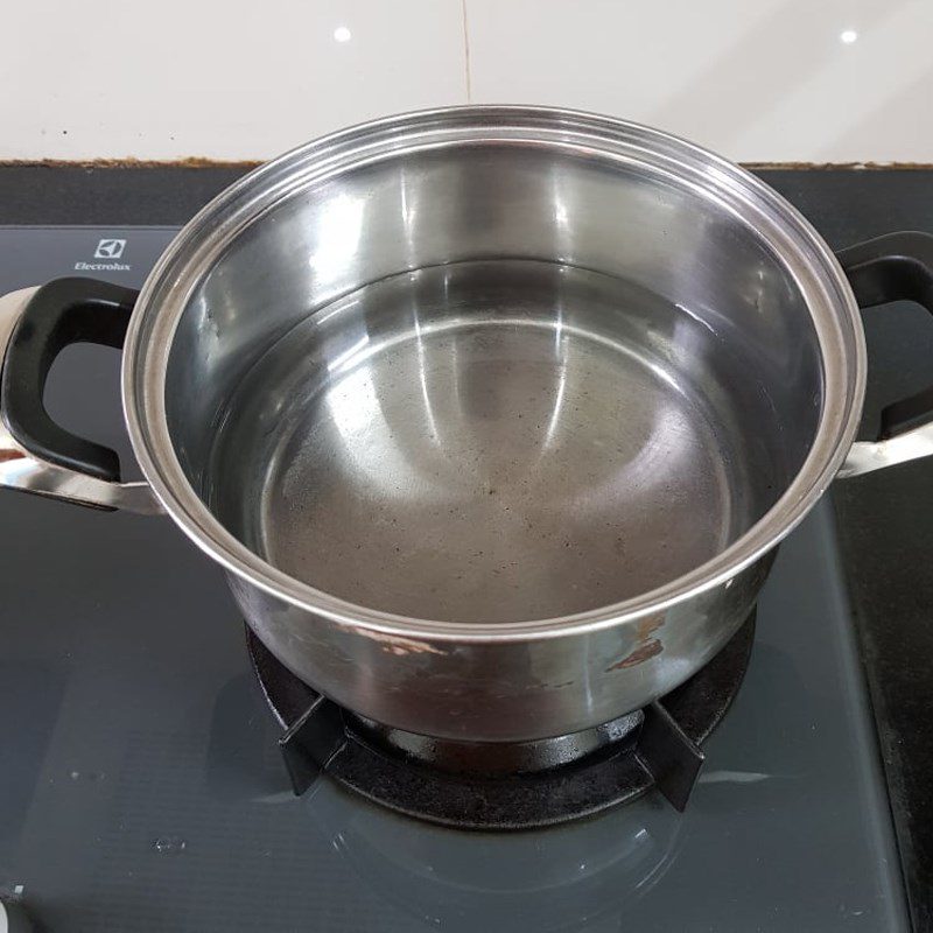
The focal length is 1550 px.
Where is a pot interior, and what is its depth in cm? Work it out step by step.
Position in the image: (492, 383)
Endpoints: (166, 397), (819, 369)
Size in pixels = sqrt((819 - 166)**2 + (397 - 369)**2) = 654 px
Actual size ~ 25.6 cm
Depth = focal length * actual size / size in pixels = 1550 * 25.6 / 654 = 60.7 cm
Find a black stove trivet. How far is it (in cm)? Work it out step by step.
Position in the image: (506, 766)
Endpoints: (286, 759), (699, 749)
Size in pixels = sqrt((699 - 286)**2 + (759 - 749)**2) = 413 px
Actual size ~ 13.9 cm
Depth = focal length * actual size / size in pixels = 1550 * 13.9 / 413 = 52.2 cm
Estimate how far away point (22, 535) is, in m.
0.59
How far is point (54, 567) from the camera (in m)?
0.58
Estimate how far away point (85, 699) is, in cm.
54.9
